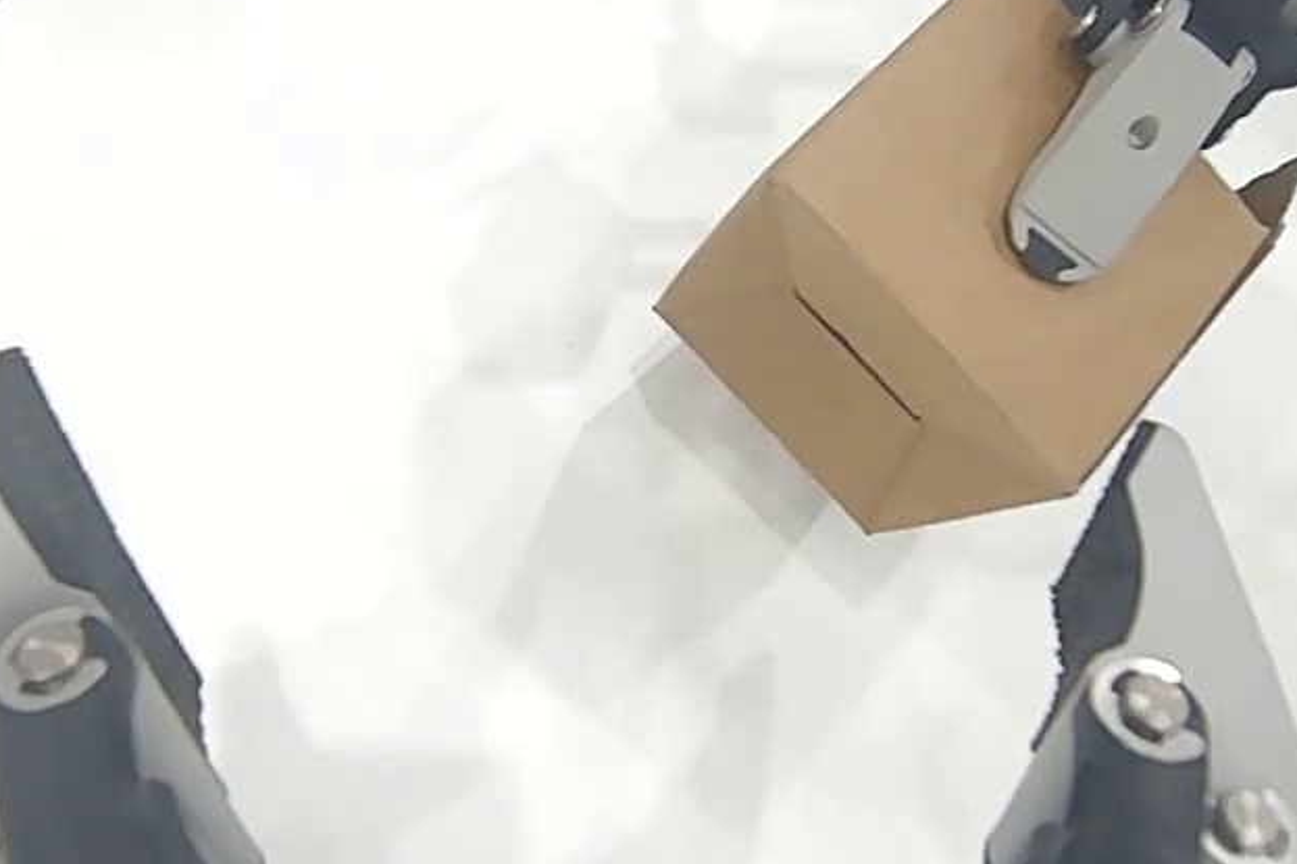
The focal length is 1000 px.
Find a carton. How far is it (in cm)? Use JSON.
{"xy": [894, 327], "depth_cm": 19.3}
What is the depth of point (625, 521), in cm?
26.4
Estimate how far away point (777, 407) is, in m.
0.245
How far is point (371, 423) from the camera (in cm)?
25.6
